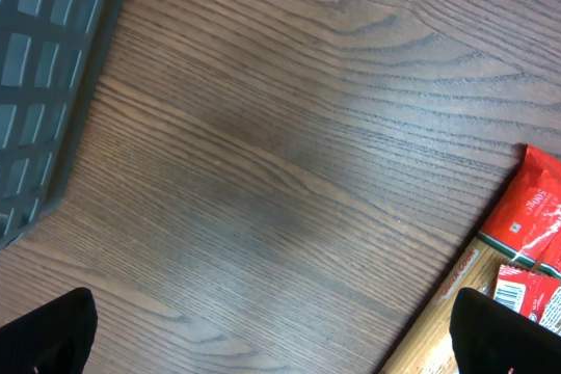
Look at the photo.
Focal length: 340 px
Vertical direction from the gripper's centerline to the grey basket at (19, 62) in wrist view: up
